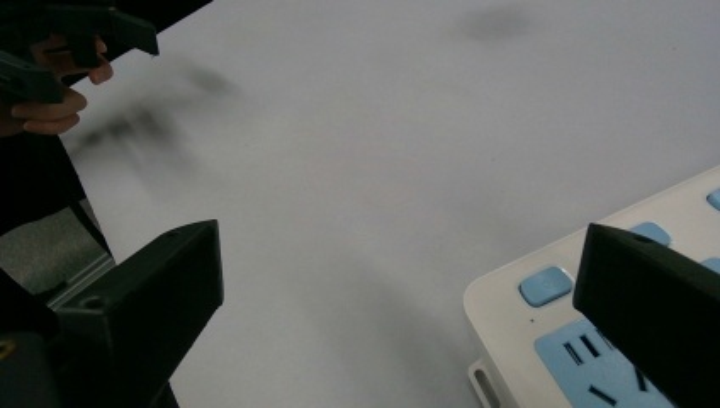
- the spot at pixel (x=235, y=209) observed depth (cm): 26.3
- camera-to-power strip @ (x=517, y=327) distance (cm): 13.8
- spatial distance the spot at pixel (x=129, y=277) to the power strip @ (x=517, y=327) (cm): 12.8
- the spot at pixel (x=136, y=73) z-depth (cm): 45.8
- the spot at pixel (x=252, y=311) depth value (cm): 21.0
